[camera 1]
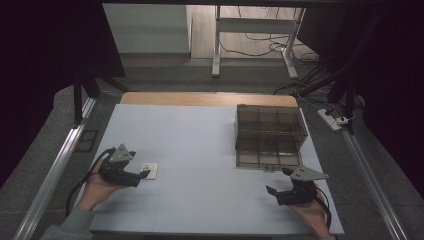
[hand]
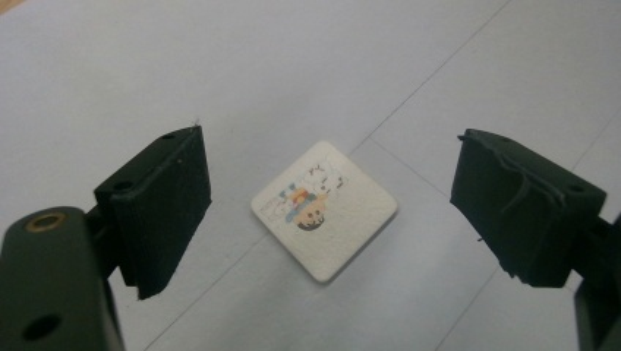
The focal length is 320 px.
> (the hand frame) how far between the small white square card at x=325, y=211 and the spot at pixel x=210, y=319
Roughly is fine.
about 76 millimeters
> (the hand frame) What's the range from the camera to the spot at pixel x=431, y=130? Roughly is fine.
about 182 millimeters
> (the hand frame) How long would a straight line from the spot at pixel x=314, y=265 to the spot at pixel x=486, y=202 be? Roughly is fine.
about 88 millimeters
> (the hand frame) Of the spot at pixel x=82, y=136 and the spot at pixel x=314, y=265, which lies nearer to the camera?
the spot at pixel x=314, y=265
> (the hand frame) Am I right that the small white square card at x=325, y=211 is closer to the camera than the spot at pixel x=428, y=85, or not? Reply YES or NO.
YES
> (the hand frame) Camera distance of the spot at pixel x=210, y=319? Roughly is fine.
about 150 millimeters
